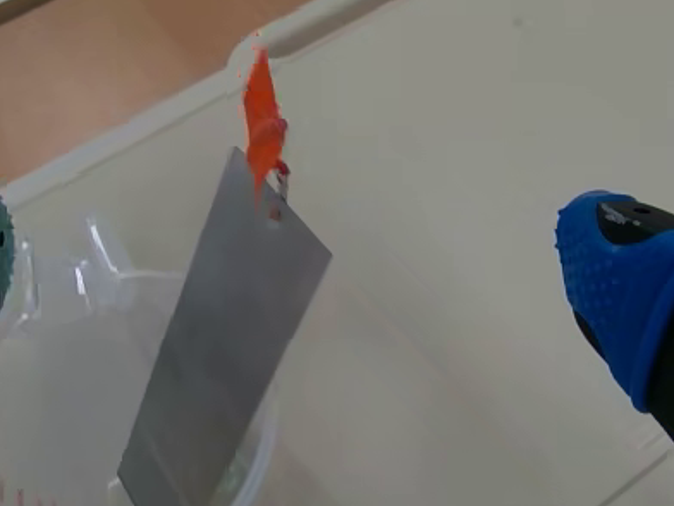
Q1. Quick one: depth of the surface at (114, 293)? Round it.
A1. 0.31 metres

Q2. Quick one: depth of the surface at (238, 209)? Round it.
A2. 0.17 metres

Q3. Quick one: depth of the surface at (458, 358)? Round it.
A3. 0.27 metres

